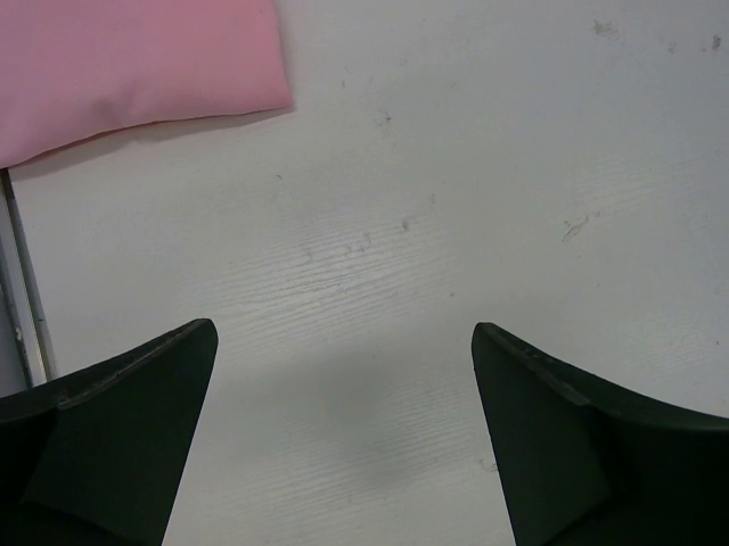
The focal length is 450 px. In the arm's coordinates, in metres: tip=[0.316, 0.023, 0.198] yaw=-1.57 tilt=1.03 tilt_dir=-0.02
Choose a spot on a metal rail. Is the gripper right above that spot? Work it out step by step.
Metal rail: pixel (23, 274)
Where the gripper would land: (343, 338)
Offset right in the image ≈ -0.240 m
Offset up in the image ≈ 0.046 m
Image right, in the arm's axes = (cos(yaw), sin(yaw)) = (cos(-1.57), sin(-1.57)) = (0.001, -1.000)
Image up, in the arm's axes = (-sin(yaw), cos(yaw)) = (1.000, 0.001)
Move = offset right × image right + offset up × image up = -0.240 × (0.001, -1.000) + 0.046 × (1.000, 0.001) = (0.046, 0.240) m
Goal = tip + move = (0.316, 0.023) + (0.046, 0.240) = (0.362, 0.263) m
Length of the move = √(0.046² + 0.240²) = 0.244 m
Lined up (within 0.02 m)? 0.244 ≥ 0.02, so no
